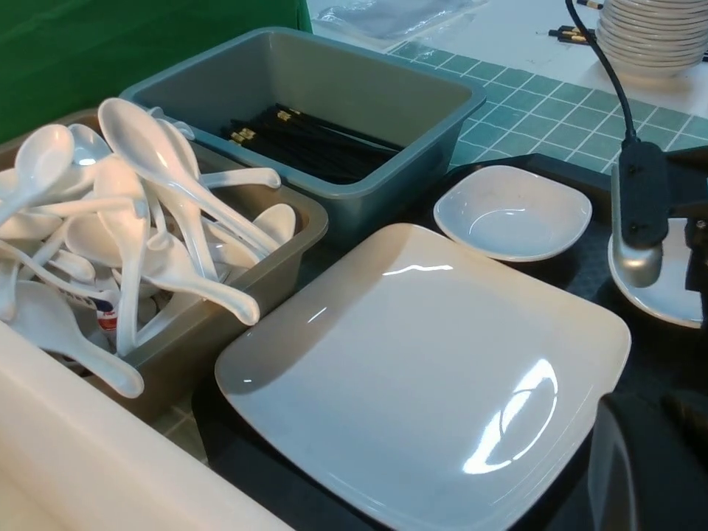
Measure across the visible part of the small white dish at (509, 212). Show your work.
Real span: about 12.9 cm
Edge pixels: (448, 191), (576, 240)
Apparent span = sqrt((576 - 448)^2 + (240 - 191)^2) = 137 px
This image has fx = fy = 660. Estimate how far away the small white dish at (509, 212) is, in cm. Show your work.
Depth = focal length * real span / apparent span = 660 * 12.9 / 137 = 62.1 cm
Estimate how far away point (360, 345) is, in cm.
51.3
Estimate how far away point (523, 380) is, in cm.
48.2
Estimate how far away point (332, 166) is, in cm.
69.9
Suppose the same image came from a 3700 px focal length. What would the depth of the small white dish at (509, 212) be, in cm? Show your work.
Depth = focal length * real span / apparent span = 3700 * 12.9 / 137 = 348.4 cm
